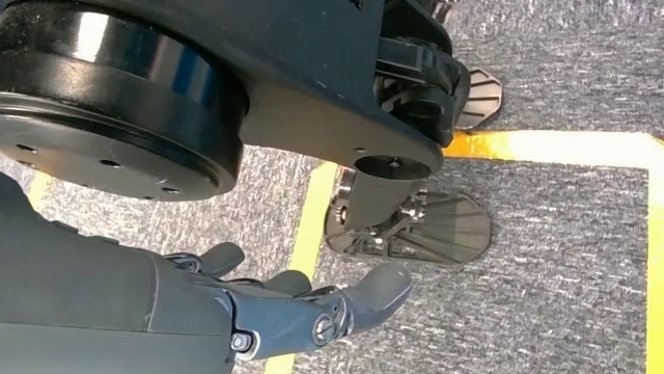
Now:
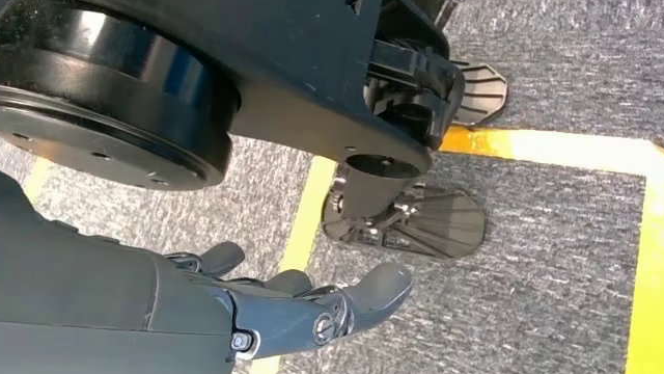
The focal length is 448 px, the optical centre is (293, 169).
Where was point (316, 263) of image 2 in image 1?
[322, 277]
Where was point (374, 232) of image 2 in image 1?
[379, 241]
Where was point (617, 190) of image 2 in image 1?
[621, 185]
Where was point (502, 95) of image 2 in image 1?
[498, 97]
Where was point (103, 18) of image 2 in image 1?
[107, 19]
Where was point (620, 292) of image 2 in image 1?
[633, 287]
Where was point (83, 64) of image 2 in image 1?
[90, 67]
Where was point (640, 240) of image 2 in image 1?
[648, 233]
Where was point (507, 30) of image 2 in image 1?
[497, 34]
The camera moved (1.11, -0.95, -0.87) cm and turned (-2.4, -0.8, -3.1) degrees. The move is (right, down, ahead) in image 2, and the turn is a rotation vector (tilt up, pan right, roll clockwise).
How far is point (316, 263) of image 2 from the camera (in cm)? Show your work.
Same point in image 1: (322, 277)
Lens distortion: small
Corrected for the turn = (322, 277) rotated by (2.4, 0.8, 3.1) degrees = (323, 259)
Disparity in x = 323 - 316 = 7 px, too small to triangulate
Estimated depth ≈ 86.4 cm
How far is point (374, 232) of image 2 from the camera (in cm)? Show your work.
Same point in image 1: (379, 241)
Lens distortion: small
Corrected for the turn = (379, 241) rotated by (2.4, 0.8, 3.1) degrees = (381, 227)
Disparity in x = 381 - 374 = 7 px, too small to triangulate
Estimated depth ≈ 82.1 cm
